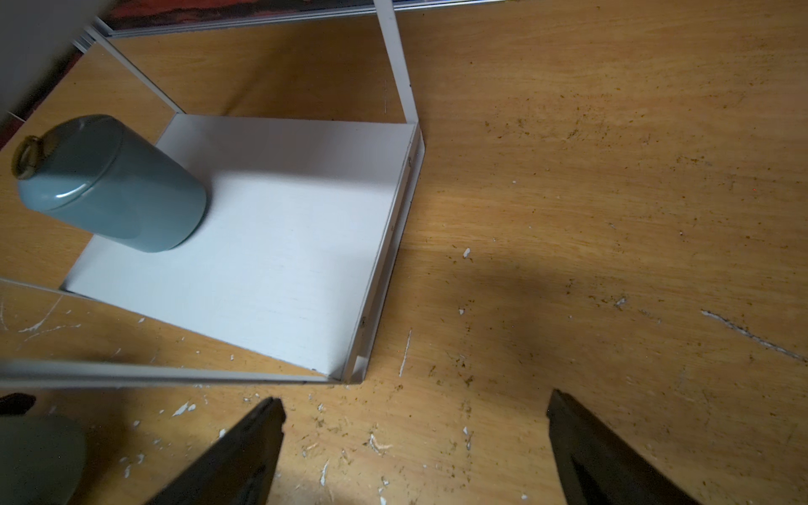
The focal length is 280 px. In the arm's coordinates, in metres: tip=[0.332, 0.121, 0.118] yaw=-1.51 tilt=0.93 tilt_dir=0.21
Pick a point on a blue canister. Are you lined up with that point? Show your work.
Blue canister: at (94, 176)
Spot straight below the gripper: (441, 404)
Gap right in the image ~ -0.206 m
Gap up in the image ~ 0.120 m
Image right, in the arm's axes = (cos(yaw), sin(yaw)) = (cos(-1.51), sin(-1.51)) = (0.061, -0.998)
Image up, in the arm's axes = (-sin(yaw), cos(yaw)) = (0.998, 0.061)
Move = gap right * image right + gap up * image up = -0.206 * (0.061, -0.998) + 0.120 * (0.998, 0.061) = (0.107, 0.213) m
New position = tip + move = (0.332, 0.121) + (0.107, 0.213) = (0.439, 0.334) m
Distance to move = sqrt(0.107**2 + 0.213**2) = 0.238 m
Lined up (within 0.02 m)? 0.238 >= 0.02, so no
